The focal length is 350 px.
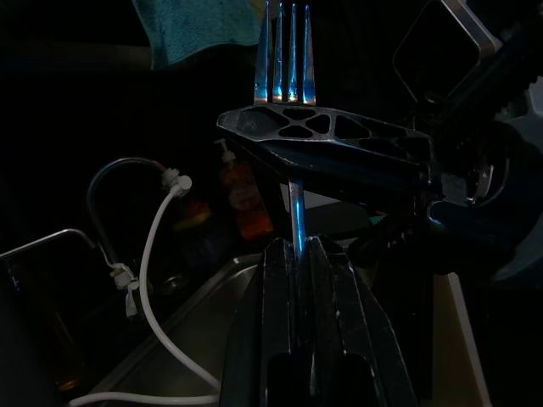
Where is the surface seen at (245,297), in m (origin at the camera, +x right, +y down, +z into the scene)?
(-0.006, 0.023, 0.080)

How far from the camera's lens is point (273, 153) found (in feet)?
0.336

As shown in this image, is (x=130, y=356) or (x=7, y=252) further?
(x=130, y=356)

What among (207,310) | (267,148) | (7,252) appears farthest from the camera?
(207,310)

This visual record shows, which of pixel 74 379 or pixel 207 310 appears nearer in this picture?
pixel 74 379

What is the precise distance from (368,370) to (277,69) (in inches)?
4.26

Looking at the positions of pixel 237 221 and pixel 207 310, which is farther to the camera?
pixel 237 221

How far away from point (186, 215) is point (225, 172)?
140 millimetres

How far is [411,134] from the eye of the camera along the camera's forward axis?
0.396 feet

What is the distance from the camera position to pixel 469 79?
11.6 centimetres

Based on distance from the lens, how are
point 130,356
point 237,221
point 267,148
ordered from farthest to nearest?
point 237,221, point 130,356, point 267,148

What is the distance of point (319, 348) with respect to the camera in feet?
0.221

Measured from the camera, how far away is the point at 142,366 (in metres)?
0.541

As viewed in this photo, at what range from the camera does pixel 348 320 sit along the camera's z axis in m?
0.069

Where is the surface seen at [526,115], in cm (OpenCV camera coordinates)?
(8.9, -2.8, 11.8)

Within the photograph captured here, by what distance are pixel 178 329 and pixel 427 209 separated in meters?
0.597

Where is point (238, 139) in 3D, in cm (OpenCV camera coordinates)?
(-1.1, -1.9, 11.1)

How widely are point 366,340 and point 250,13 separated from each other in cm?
68.1

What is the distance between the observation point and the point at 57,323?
516 millimetres

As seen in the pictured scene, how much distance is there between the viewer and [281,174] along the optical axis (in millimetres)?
106

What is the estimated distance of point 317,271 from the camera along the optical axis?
8.2 cm

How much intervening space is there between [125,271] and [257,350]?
1.976 ft

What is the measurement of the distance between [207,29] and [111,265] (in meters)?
0.431
